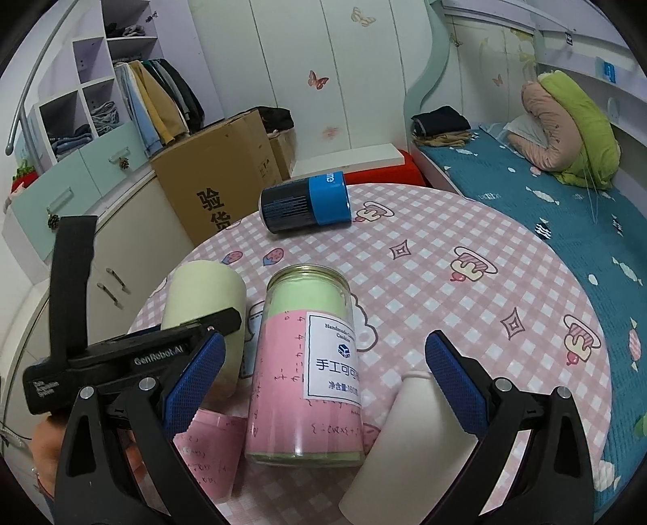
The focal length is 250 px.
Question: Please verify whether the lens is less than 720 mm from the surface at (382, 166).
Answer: no

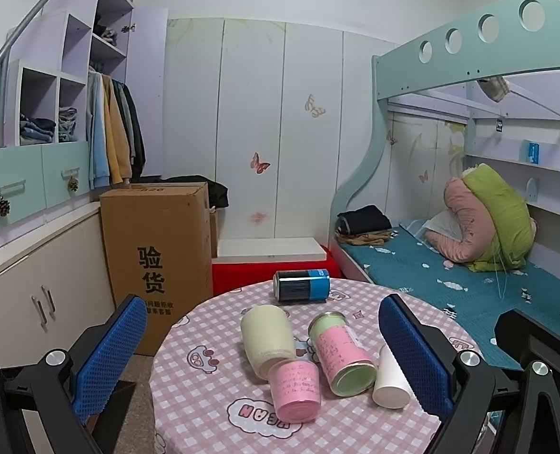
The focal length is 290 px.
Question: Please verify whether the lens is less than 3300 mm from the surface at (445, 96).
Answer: yes

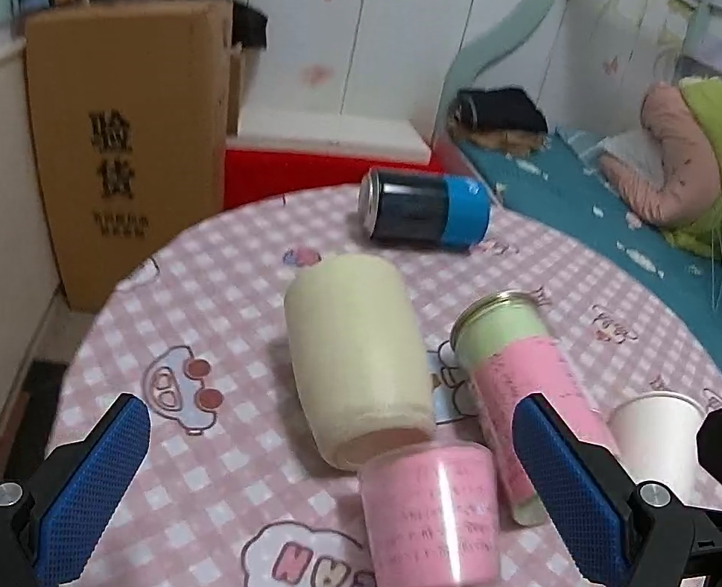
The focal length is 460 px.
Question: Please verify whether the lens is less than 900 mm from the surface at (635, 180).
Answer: no

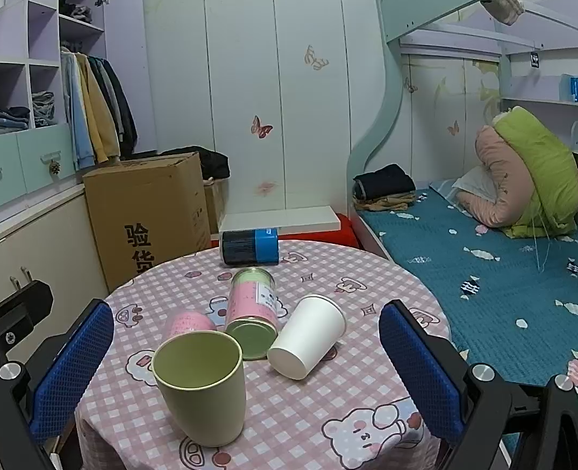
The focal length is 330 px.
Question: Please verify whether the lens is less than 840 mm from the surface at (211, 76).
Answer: no

